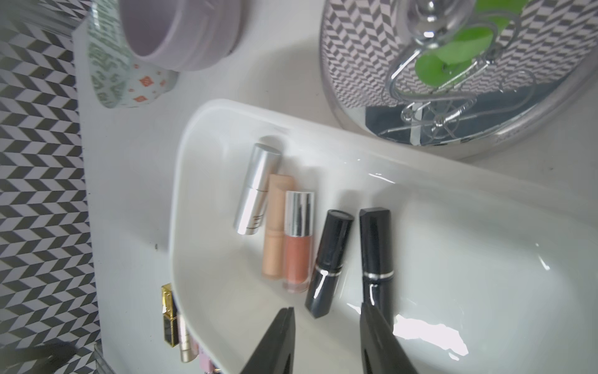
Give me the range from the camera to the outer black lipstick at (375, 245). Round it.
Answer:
0.13 m
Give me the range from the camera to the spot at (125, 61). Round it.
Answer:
0.27 m
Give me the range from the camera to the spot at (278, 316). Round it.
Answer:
0.08 m
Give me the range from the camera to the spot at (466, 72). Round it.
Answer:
0.11 m
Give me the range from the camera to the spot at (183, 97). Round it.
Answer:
0.25 m
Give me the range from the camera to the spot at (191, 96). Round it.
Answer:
0.25 m
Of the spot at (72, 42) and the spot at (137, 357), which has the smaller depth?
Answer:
the spot at (137, 357)
